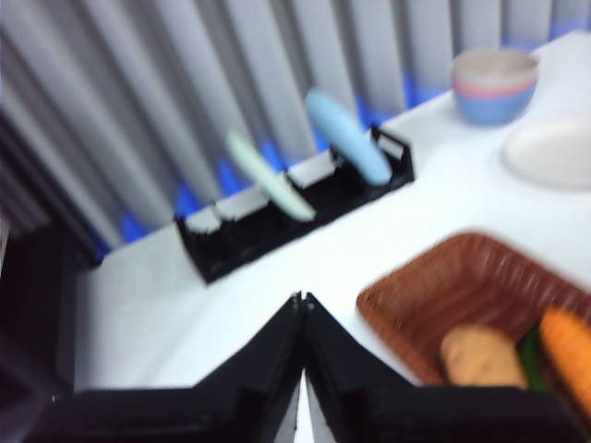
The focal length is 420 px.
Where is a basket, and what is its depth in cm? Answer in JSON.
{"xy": [434, 295], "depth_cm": 52.3}
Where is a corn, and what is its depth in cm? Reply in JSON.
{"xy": [572, 351], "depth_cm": 38.6}
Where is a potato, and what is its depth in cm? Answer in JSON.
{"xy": [480, 356], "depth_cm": 39.0}
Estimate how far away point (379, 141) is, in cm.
82.8
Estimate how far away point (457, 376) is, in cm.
39.1
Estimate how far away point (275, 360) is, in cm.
8.8
